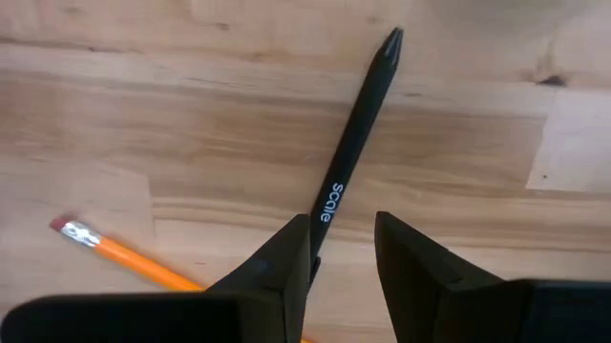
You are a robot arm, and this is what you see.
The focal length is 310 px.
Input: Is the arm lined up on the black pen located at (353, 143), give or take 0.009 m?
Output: nope
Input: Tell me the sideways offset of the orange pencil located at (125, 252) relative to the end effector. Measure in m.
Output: left by 0.097 m
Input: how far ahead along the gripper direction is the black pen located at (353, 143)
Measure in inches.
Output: approximately 1.2 in
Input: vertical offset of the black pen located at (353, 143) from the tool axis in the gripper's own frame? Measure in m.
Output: up by 0.021 m
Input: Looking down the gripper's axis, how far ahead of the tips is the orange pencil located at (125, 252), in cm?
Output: approximately 2.4 cm
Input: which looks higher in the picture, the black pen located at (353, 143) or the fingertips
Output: the black pen located at (353, 143)
